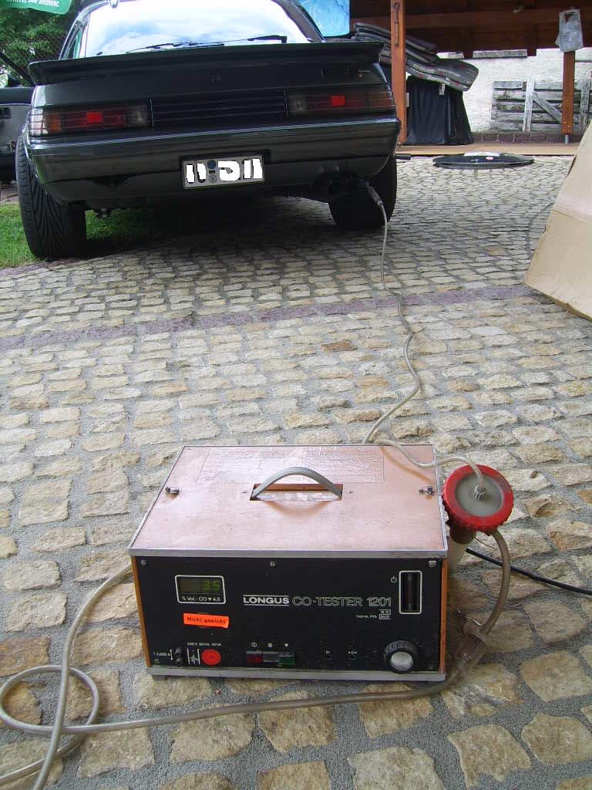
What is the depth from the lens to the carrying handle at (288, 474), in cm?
118.6
